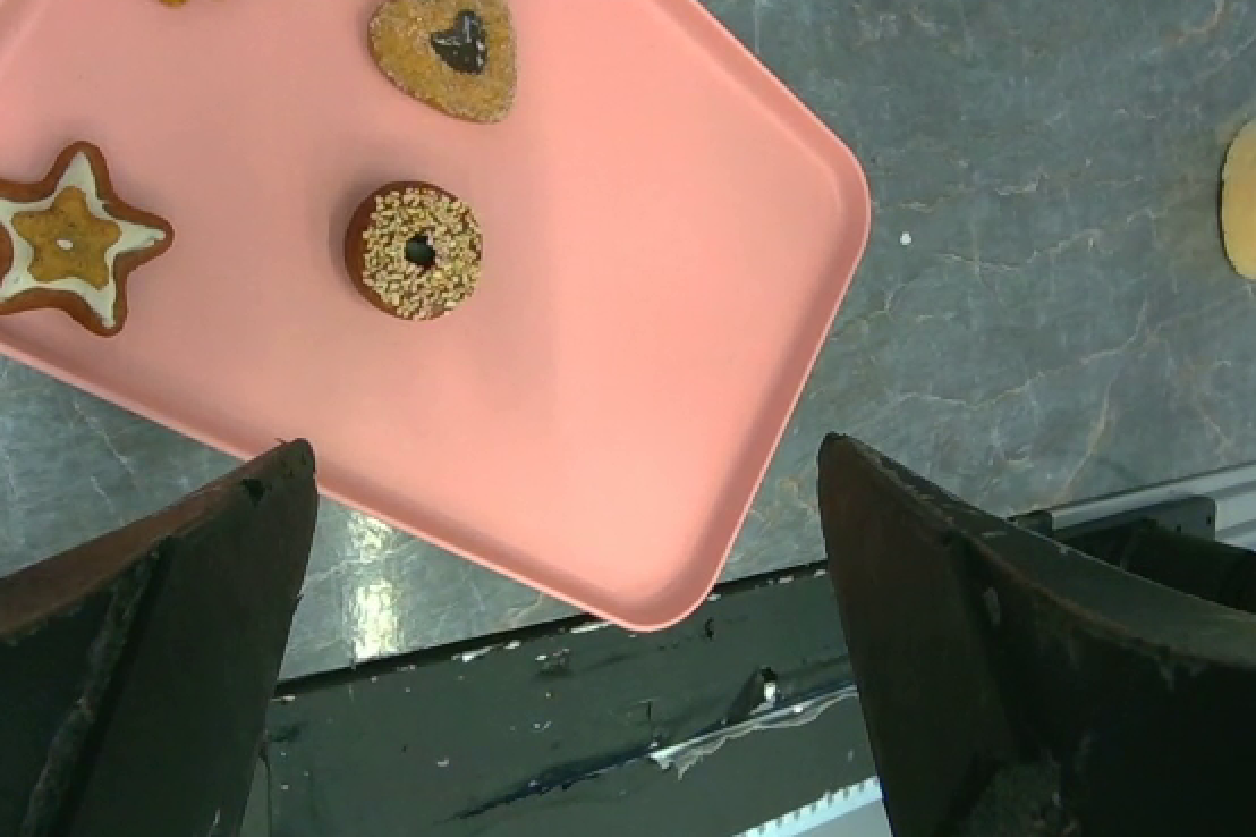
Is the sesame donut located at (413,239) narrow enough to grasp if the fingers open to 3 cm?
No

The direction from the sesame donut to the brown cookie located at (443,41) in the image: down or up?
Up

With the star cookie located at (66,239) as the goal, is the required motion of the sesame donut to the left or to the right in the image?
Left

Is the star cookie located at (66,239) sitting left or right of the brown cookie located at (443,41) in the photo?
Left

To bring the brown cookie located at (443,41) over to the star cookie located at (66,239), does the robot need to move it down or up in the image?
Down

